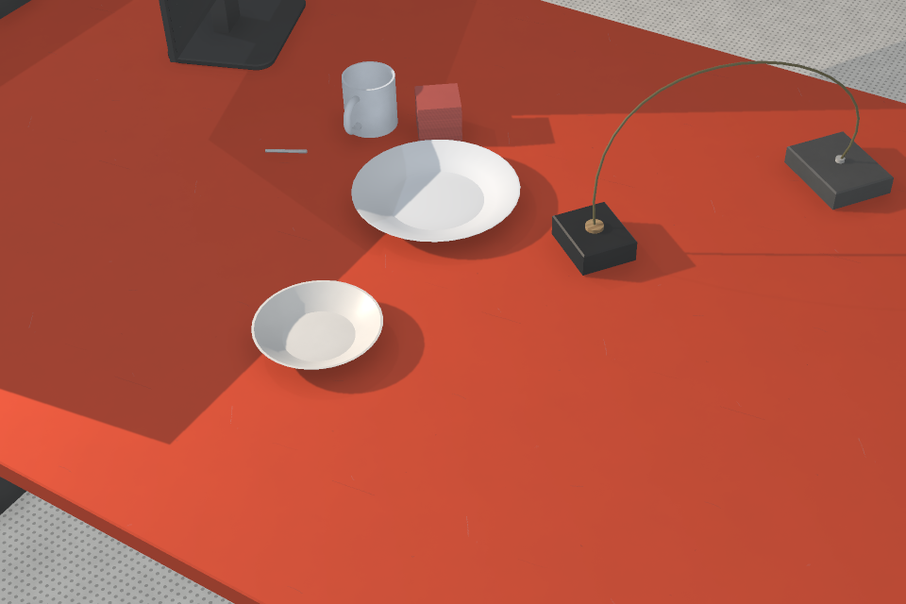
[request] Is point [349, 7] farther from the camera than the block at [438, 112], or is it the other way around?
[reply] point [349, 7]
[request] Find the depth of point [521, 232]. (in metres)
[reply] 1.77 metres
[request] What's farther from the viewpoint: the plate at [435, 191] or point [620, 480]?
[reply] the plate at [435, 191]
